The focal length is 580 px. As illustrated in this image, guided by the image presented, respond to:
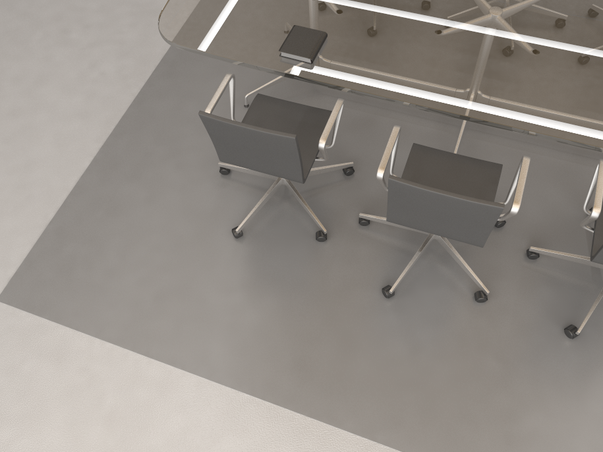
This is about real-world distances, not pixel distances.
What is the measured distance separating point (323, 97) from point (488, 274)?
55.5 inches

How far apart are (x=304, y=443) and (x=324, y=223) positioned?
1082mm

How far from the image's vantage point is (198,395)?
2573 millimetres

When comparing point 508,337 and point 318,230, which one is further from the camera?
point 318,230

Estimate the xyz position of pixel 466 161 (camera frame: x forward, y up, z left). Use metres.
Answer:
(2.63, 0.29, -0.74)

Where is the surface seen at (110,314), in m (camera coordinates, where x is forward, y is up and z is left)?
(2.79, -0.42, 0.91)

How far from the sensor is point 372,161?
125 inches

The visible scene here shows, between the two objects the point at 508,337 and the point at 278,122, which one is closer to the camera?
the point at 508,337

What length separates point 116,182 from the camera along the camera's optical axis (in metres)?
3.20

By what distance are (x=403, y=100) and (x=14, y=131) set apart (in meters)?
2.34

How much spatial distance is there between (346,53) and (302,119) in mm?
381

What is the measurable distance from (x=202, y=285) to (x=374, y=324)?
0.85m

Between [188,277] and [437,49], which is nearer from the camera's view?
[437,49]

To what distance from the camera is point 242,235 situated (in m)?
2.96

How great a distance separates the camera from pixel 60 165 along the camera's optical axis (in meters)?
3.29

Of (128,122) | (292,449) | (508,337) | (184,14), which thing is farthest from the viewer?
(128,122)

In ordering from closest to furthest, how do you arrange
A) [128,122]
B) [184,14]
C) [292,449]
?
[292,449], [184,14], [128,122]

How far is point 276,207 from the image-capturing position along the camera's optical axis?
306cm

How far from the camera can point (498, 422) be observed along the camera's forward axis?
244 cm

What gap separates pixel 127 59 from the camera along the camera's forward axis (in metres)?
3.71

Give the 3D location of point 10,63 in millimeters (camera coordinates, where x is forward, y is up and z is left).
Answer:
(3751, 1040, 1865)

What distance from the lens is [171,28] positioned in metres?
2.75

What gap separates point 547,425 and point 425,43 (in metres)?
1.72
